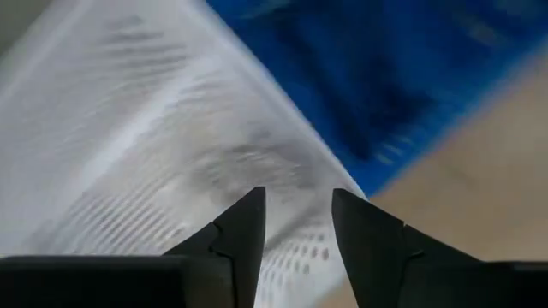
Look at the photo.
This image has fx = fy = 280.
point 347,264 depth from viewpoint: 92 millimeters
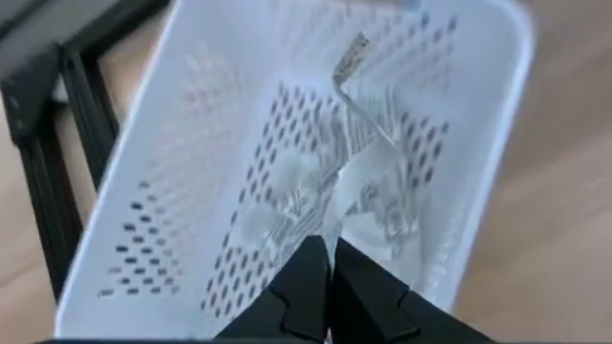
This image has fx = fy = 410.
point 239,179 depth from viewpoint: 251 millimeters
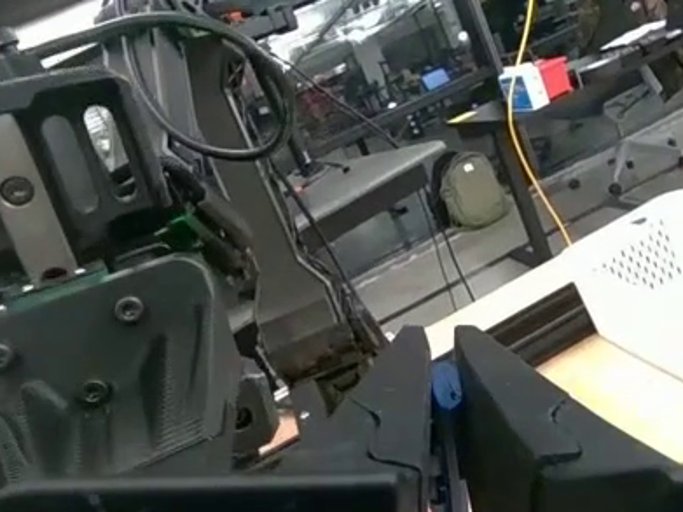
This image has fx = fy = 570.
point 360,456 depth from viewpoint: 60 millimeters
